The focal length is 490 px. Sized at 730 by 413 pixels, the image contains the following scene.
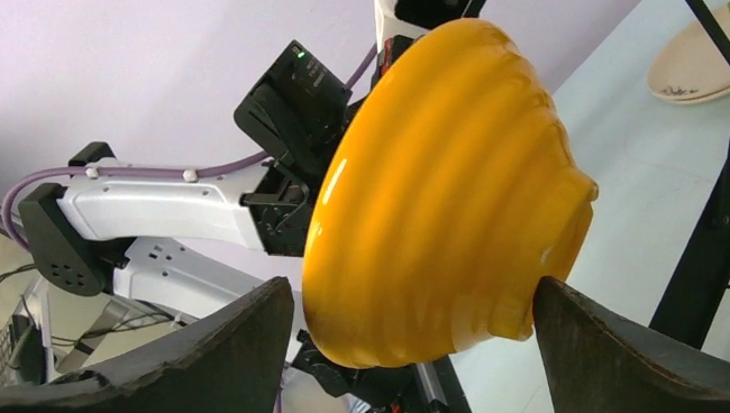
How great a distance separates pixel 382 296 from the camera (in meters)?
0.12

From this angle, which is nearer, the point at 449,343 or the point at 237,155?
the point at 449,343

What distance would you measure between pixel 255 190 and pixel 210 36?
1.391 feet

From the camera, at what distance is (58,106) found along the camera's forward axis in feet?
2.42

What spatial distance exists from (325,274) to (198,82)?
0.69 metres

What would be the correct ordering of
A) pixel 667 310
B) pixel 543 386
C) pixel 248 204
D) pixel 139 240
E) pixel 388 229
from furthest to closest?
pixel 139 240
pixel 543 386
pixel 248 204
pixel 667 310
pixel 388 229

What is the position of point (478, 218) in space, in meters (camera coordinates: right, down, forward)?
(0.030, 0.003, 0.123)

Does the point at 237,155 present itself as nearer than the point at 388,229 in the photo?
No

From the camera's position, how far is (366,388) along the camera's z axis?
53.8cm

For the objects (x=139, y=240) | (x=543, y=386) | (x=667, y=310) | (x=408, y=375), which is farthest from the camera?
(x=408, y=375)

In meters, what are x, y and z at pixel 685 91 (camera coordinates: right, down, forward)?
(0.336, -0.121, 0.478)

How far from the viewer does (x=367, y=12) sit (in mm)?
728

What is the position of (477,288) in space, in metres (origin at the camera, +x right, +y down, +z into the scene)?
(0.031, 0.022, 0.128)

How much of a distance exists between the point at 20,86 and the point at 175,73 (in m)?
0.20

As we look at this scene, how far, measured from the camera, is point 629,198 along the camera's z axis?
46.8cm

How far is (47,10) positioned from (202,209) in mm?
488

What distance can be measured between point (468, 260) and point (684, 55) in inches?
21.29

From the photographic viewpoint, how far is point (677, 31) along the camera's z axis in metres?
0.58

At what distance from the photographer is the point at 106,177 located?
0.44 m

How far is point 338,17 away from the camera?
727 millimetres

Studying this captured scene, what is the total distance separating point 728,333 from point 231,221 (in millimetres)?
369

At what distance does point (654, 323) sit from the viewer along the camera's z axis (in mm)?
286

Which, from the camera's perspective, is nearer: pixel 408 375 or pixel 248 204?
pixel 248 204
